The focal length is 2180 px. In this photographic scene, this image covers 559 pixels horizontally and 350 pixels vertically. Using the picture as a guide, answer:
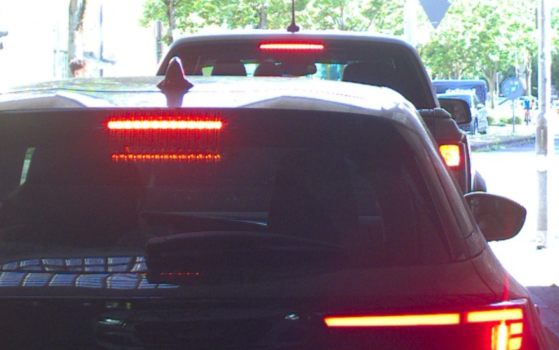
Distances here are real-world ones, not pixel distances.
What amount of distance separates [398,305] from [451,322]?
0.43 ft

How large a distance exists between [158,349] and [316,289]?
14.7 inches

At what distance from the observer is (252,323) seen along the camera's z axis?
432 centimetres

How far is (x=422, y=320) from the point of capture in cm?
444

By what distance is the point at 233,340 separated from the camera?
14.2 ft

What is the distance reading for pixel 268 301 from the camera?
4355mm

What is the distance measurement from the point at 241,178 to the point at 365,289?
1.62 feet

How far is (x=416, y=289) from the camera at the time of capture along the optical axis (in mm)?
4433

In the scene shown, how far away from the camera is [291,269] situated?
4443 mm

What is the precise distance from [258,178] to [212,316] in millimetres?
573

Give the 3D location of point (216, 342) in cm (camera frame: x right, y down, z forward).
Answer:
(-12, 33, 430)

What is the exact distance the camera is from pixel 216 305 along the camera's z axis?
14.2 ft

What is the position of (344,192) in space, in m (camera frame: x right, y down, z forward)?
(0.14, 0.04, 4.71)

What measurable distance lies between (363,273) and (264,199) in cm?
27

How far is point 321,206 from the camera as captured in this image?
472 centimetres

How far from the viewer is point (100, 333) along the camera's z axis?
434 centimetres

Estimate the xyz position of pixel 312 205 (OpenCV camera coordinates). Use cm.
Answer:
(7, 6, 450)
